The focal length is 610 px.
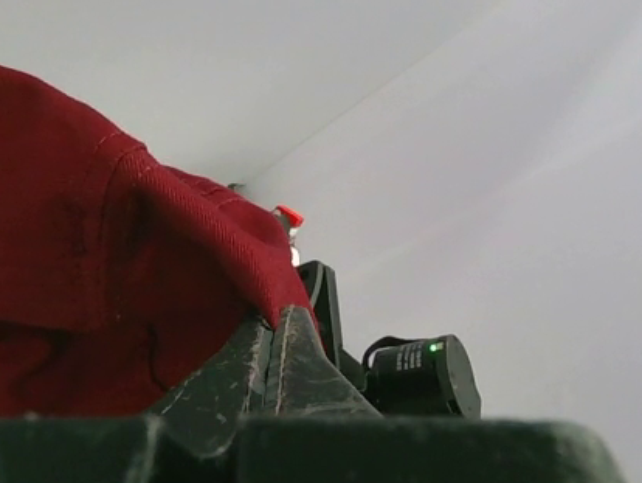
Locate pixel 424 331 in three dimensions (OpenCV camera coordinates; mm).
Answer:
(156, 137, 928)

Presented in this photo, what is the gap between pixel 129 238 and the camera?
16.8cm

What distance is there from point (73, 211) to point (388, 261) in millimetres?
819

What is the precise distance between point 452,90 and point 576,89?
0.572 feet

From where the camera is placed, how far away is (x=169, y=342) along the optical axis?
0.18 meters

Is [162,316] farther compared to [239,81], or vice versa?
[239,81]

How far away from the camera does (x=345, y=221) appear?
3.304 ft

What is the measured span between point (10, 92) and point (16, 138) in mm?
15

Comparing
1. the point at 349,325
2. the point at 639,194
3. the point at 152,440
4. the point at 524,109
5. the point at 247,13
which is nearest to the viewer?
the point at 152,440

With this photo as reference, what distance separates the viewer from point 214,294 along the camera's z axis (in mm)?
170

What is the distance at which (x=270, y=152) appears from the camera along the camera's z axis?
1044 mm

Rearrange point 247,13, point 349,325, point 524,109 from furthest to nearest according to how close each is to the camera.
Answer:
point 349,325, point 524,109, point 247,13

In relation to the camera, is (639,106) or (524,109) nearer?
(639,106)

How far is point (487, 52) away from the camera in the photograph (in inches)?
35.15

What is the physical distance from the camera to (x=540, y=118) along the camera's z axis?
854 millimetres

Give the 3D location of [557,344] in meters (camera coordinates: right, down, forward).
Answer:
(0.322, 0.140, 0.833)

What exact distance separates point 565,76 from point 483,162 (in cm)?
15.6

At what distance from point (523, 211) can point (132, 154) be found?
772 mm

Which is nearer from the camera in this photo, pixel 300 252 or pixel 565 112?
pixel 565 112

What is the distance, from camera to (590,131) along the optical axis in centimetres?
82.0

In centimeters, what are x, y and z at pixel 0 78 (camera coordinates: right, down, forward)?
(-9.3, -4.7, 17.3)

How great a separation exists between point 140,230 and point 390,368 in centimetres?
24.6

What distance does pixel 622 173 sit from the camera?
797 millimetres
